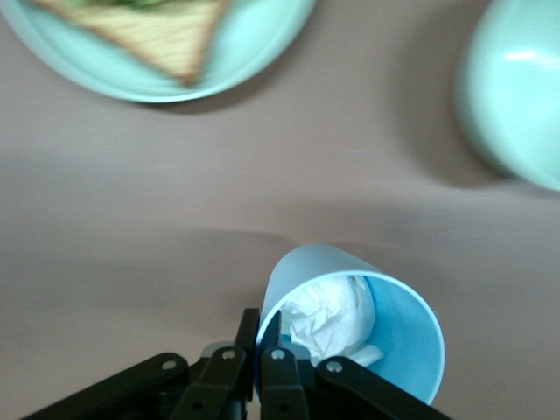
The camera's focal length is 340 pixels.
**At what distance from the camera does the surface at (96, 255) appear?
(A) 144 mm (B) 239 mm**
B

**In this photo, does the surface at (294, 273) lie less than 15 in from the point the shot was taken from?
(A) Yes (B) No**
A

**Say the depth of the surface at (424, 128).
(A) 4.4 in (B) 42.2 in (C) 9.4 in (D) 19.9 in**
C

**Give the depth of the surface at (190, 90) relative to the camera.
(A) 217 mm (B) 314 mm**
A

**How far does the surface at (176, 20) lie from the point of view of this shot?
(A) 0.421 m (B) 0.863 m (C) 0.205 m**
C

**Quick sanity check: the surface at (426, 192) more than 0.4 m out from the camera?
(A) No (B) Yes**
A

